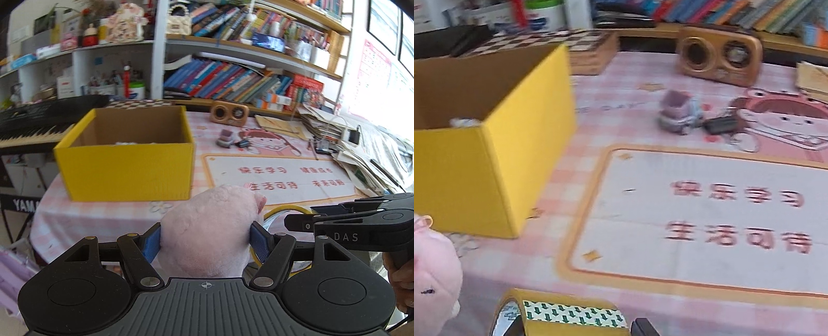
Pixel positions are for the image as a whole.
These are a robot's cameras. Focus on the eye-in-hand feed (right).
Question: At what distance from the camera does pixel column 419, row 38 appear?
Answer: 86.0 cm.

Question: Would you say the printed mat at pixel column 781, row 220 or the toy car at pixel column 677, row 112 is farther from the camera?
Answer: The toy car.

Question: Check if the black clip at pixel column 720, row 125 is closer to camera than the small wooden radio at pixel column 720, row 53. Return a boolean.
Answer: True

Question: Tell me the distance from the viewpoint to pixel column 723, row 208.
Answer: 37.6 cm.

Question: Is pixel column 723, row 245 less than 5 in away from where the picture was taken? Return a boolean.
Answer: False

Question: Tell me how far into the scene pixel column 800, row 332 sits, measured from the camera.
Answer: 25.9 cm.

